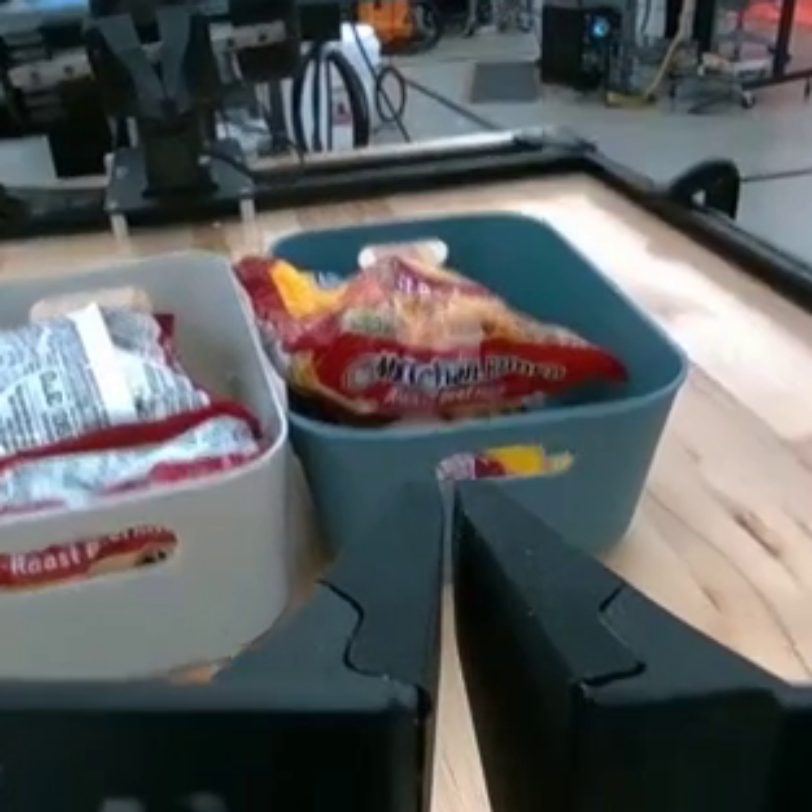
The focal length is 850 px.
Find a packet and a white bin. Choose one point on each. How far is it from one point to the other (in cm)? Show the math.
Packet: pixel (403, 343), depth ≈ 31.3 cm
White bin: pixel (133, 623), depth ≈ 29.1 cm
Offset in the image plane ≈ 13.5 cm
Depth offset = 31.3 - 29.1 = 2.2 cm
Total distance = √(offset in the image plane² + depth offset²) = √(13.5² + 2.2²) = 13.7 cm
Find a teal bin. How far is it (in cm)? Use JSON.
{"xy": [595, 434], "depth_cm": 28.3}
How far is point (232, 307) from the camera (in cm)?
42.2
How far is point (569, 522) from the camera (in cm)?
31.1
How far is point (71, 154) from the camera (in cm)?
110.3
